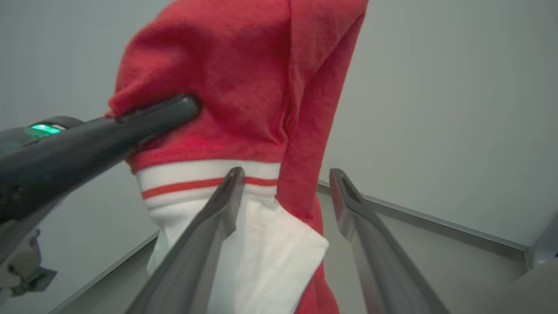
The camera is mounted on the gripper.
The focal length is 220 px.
(1) Does the camera see the spot at pixel <207, 42> at a greater distance than the spot at pixel <473, 87>? (Y/N)
Solution: N
(2) Tell me how far it is between the spot at pixel <444, 239> and the spot at pixel <113, 148>. In cm, please.
Solution: 82.3 cm
(3) Give me the range from the camera to the spot at pixel <200, 152>. In cm, please.
Solution: 10.0 cm
(4) Which one is deeper in the image, the spot at pixel <113, 148> or the spot at pixel <388, 136>?
Solution: the spot at pixel <388, 136>
(5) In this image, which is closer: the spot at pixel <444, 239> or the spot at pixel <152, 132>?
Solution: the spot at pixel <152, 132>
(6) What is the distance between the spot at pixel <207, 42> and the spot at pixel <152, 132>, measured point to point (cm)?
Solution: 4.5 cm
